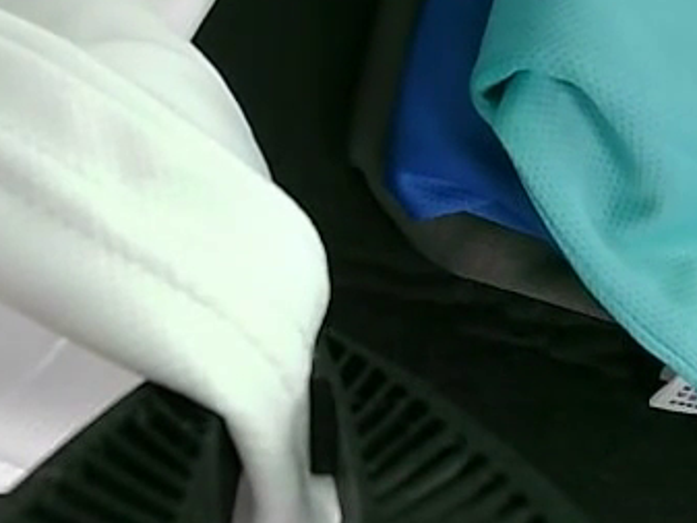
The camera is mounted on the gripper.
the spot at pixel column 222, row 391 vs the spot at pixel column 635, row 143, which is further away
The spot at pixel column 635, row 143

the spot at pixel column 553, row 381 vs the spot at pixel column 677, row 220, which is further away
The spot at pixel column 553, row 381

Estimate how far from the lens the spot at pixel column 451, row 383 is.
0.241 m

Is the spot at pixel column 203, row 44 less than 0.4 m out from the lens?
Yes

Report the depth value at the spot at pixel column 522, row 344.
0.246 m

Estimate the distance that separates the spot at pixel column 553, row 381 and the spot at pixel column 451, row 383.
0.028 m

